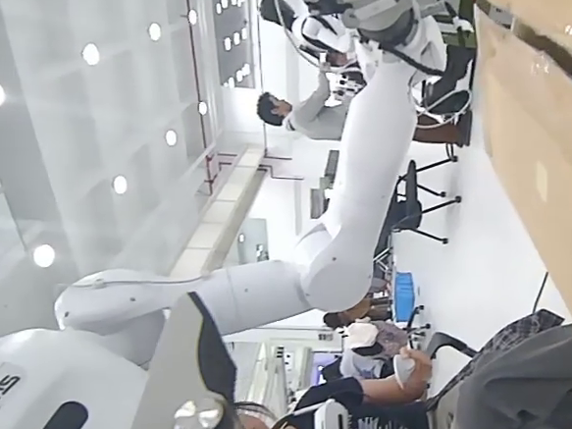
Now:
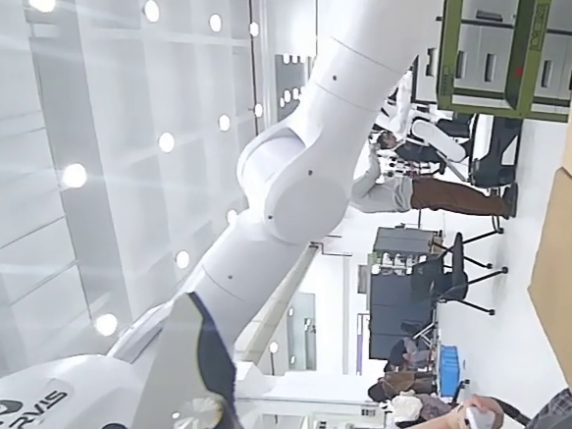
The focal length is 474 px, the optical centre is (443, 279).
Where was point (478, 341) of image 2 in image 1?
[432, 268]
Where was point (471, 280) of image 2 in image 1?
[425, 209]
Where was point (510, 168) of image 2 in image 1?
[464, 94]
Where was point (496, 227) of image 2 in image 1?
[450, 155]
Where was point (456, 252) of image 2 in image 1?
[410, 180]
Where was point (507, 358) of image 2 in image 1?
[460, 286]
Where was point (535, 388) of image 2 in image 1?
[486, 315]
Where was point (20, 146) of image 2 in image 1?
out of view
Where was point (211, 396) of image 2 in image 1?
on the gripper
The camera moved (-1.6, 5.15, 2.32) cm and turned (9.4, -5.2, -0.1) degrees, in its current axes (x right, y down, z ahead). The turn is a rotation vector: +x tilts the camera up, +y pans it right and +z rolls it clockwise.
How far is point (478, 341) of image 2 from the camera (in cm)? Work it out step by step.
In image 1: (432, 268)
Lens distortion: small
With the camera's turn undone = (432, 268) rotated by (-9.4, 5.2, 0.1) degrees = (475, 346)
Parallax in y = 346 − 341 = 5 px, too small to triangulate
Depth ≈ 427.3 cm
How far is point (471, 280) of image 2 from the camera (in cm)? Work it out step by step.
In image 1: (425, 209)
Lens distortion: small
With the camera's turn undone = (425, 209) rotated by (-9.4, 5.2, 0.1) degrees = (468, 287)
Parallax in y = 287 − 280 = 7 px, too small to triangulate
Depth ≈ 407.3 cm
